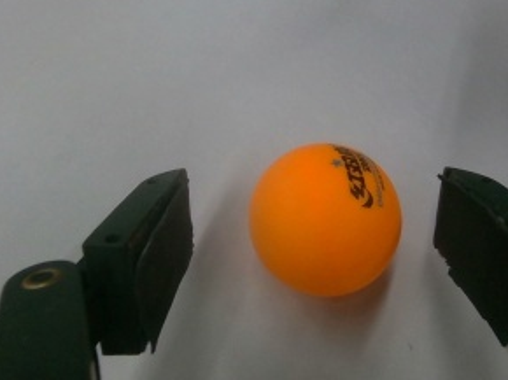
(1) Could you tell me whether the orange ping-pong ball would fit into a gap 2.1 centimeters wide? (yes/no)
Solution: no
